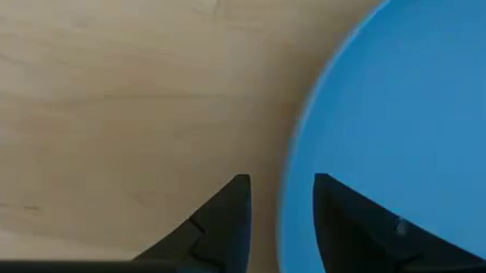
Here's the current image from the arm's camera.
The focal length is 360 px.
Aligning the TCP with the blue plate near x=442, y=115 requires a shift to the right.
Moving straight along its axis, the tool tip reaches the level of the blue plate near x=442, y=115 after 0.058 meters.
